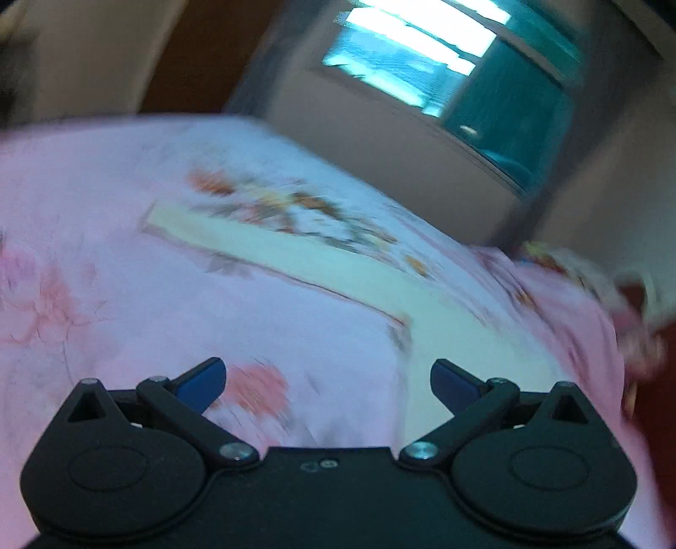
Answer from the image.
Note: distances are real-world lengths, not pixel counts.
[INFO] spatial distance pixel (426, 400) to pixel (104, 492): 34 cm
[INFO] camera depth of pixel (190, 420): 7 cm
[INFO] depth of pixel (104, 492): 4 cm
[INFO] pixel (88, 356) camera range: 17 cm
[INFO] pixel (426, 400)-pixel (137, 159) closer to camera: pixel (426, 400)
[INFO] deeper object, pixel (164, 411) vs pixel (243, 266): pixel (243, 266)
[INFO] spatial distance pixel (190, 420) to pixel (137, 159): 55 cm
